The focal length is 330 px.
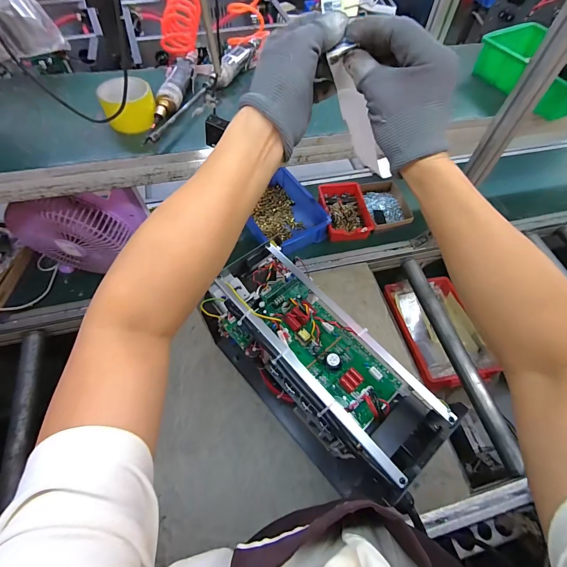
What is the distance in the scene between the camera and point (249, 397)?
2.477 feet

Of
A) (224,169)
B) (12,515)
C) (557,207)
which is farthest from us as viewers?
(557,207)

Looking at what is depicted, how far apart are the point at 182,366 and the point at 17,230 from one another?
1.499 ft

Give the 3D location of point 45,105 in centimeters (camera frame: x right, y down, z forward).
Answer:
(-45.1, -33.8, 63.1)

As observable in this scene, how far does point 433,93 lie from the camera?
256 millimetres

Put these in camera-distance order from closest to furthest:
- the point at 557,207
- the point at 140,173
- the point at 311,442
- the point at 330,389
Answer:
the point at 330,389, the point at 140,173, the point at 311,442, the point at 557,207

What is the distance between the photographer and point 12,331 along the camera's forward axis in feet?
3.00

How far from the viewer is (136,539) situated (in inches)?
7.96

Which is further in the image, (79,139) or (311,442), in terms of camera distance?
(311,442)

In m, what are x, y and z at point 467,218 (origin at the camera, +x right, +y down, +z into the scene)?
(0.154, -0.054, 0.267)

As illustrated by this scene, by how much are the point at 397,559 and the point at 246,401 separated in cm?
51.8

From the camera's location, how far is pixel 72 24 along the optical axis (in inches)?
43.75

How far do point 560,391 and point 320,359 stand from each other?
341 millimetres

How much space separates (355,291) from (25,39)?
0.90m

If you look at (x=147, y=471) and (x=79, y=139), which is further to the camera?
(x=79, y=139)

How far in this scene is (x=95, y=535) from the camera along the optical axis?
0.18m

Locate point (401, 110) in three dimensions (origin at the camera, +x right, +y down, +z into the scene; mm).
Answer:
(98, -143, 266)

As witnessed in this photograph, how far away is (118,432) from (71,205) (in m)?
0.61

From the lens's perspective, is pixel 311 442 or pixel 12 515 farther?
pixel 311 442

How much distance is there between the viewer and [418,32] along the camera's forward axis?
0.25m

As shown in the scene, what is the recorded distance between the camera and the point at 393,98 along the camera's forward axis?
0.26m

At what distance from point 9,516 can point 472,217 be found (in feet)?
1.21

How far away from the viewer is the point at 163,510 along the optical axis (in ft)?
2.04
